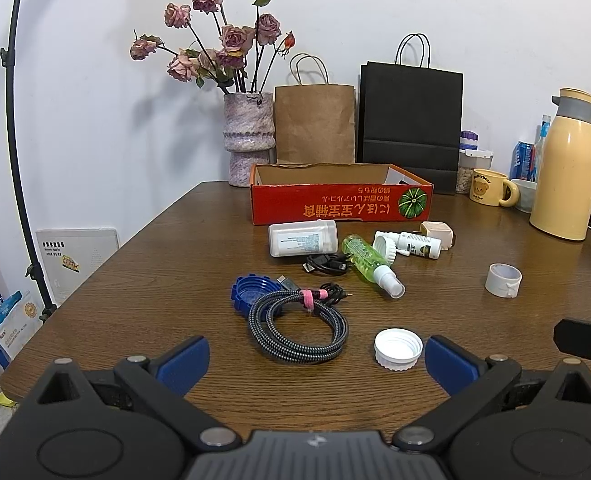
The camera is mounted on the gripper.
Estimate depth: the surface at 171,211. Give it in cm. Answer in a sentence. Measured from the camera, the surface at 171,211 is 67.4 cm away.
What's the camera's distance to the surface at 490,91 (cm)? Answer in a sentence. The surface at 490,91 lies at roughly 81.6 cm from the camera.
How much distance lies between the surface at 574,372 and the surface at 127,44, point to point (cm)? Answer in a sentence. A straight line from the surface at 574,372 to the surface at 127,44 would be 115.6 cm long.
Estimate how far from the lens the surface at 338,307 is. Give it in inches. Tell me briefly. The surface at 338,307 is at a depth of 13.7 in.
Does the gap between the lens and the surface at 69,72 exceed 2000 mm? no
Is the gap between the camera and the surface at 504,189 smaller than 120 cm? yes
